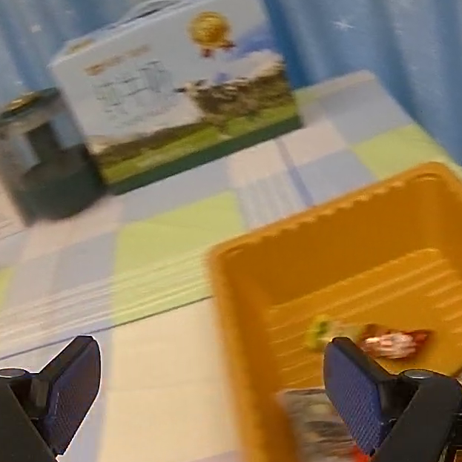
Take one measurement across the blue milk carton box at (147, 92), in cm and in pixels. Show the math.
Real span ~ 27.2 cm
Opposite edges: (75, 120), (276, 45)
Span in pixels = sqrt((276 - 75)**2 + (120 - 45)**2) = 215 px
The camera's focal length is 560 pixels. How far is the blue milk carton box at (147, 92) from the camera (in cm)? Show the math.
Distance from the camera = focal length * real span / span in pixels = 560 * 27.2 / 215 = 70.8 cm
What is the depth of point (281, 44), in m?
0.860
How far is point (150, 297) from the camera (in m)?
0.546
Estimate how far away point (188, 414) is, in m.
0.409
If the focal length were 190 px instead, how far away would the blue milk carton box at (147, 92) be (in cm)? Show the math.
Distance from the camera = focal length * real span / span in pixels = 190 * 27.2 / 215 = 24.0 cm
